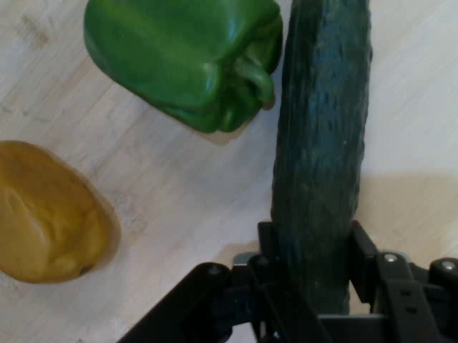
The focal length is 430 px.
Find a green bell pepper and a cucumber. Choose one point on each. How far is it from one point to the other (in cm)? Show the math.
Green bell pepper: pixel (187, 60), depth ≈ 17.5 cm
Cucumber: pixel (322, 143), depth ≈ 15.1 cm
Gap across the image ≈ 6.1 cm
Depth gap = 17.5 - 15.1 = 2.4 cm
Distance = √(gap across the image² + depth gap²) = √(6.1² + 2.4²) = 6.6 cm
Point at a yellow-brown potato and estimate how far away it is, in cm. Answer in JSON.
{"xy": [46, 215], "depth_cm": 21.4}
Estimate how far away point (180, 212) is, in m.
0.25
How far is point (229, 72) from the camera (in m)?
0.18
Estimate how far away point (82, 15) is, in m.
0.26
